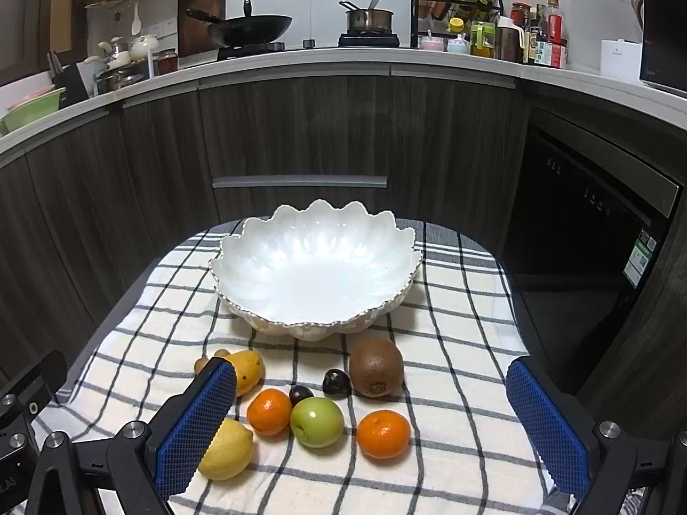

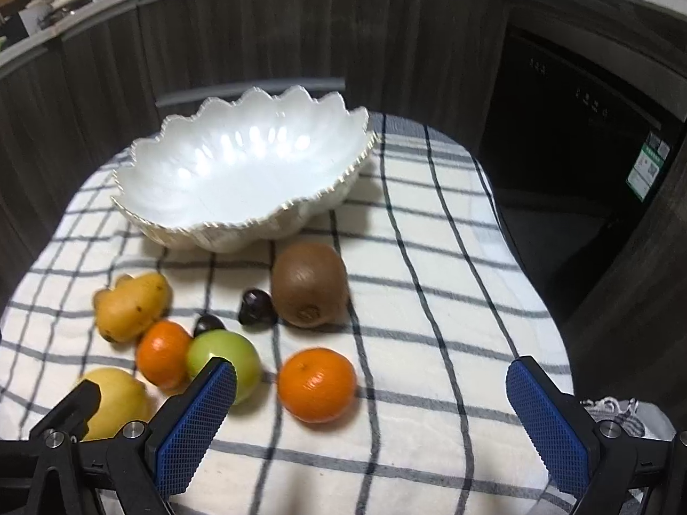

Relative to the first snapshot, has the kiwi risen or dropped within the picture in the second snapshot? Risen.
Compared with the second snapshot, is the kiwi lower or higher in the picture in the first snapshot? Lower.
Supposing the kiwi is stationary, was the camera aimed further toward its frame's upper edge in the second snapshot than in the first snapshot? No.
